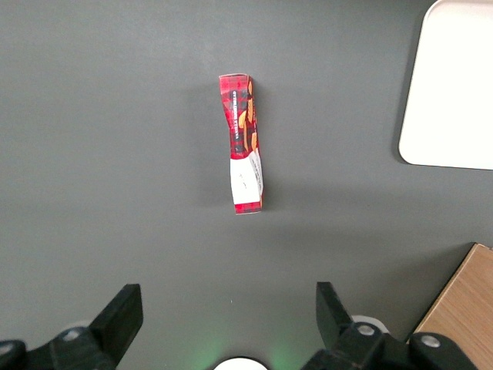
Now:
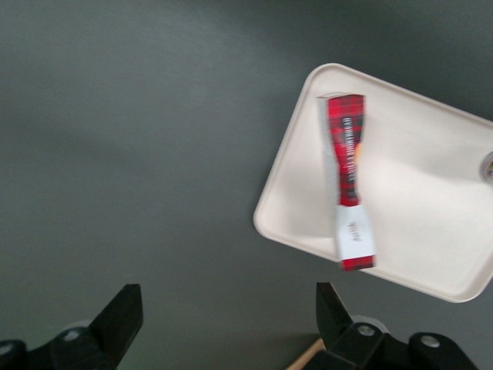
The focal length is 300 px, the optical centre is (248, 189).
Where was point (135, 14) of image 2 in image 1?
[273, 10]
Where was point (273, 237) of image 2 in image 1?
[417, 163]
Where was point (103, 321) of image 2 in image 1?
on the gripper
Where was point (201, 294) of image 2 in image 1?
[363, 232]
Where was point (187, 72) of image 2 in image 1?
[322, 44]
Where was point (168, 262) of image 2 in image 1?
[330, 210]
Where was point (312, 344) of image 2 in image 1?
[469, 250]
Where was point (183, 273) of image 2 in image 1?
[345, 216]
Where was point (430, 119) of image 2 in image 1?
out of view
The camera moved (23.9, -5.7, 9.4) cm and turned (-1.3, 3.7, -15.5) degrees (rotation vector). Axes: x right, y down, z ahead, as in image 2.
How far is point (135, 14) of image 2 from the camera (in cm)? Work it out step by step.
Same point in image 1: (273, 10)
Lens distortion: small
With the camera's turn undone = (273, 10) rotated by (1.3, -3.7, 15.5) degrees = (302, 13)
Parallax in x = 302 - 135 = 167 px
Pixels from centre = 302 - 248 = 54 px
Depth = (focal length * move right - pixels from centre * move ahead) / parallax = (300 * 23.9 - 54 * 9.4) / 167 = (7170 - 507.6) / 167 = 6662.4 / 167 = 39.9 cm
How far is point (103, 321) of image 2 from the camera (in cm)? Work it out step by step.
Same point in image 1: it moves with the camera, so can't triangulate
Estimated depth: about 11.4 cm
